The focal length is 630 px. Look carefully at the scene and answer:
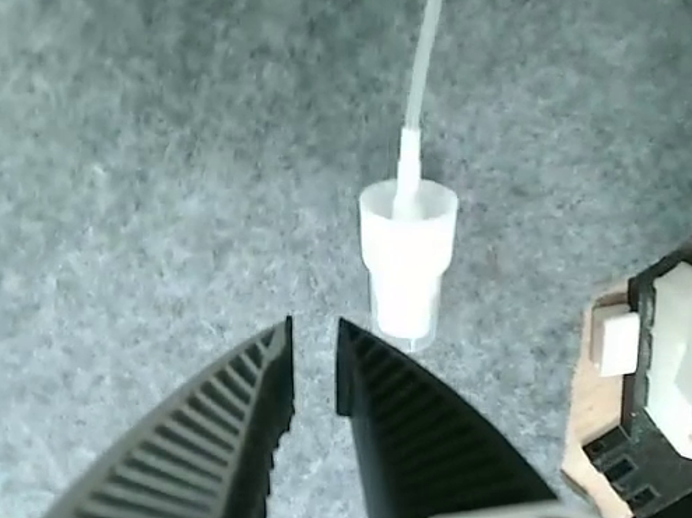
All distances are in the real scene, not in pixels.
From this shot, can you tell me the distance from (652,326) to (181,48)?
5.90 inches

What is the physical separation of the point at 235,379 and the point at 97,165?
0.071 meters

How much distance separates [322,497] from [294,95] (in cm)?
12.5

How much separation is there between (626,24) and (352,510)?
0.161 meters

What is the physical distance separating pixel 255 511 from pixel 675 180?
13.7cm

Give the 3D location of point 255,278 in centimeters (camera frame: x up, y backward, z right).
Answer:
(-0.5, -16.8, -2.4)

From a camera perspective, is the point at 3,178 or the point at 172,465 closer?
the point at 172,465

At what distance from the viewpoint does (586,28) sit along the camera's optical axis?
0.147 meters

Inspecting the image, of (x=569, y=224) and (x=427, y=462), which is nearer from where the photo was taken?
(x=427, y=462)

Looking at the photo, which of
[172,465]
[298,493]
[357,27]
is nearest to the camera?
[172,465]

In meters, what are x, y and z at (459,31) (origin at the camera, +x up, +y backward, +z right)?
(0.053, -0.146, 0.026)

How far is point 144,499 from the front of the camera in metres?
0.085

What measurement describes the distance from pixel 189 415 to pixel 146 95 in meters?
0.079

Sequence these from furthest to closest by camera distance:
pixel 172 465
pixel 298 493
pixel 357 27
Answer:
pixel 298 493 → pixel 357 27 → pixel 172 465

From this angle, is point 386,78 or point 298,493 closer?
point 386,78

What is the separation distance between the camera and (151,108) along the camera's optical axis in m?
0.147

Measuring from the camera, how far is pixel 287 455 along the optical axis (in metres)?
0.192

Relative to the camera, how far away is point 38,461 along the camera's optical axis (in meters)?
0.185

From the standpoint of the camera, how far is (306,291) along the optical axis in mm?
171

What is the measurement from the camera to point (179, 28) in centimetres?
14.0

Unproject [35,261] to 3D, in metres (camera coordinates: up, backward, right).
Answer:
(-0.001, -0.160, -0.077)

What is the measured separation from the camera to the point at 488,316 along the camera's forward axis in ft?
0.582

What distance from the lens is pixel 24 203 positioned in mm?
154
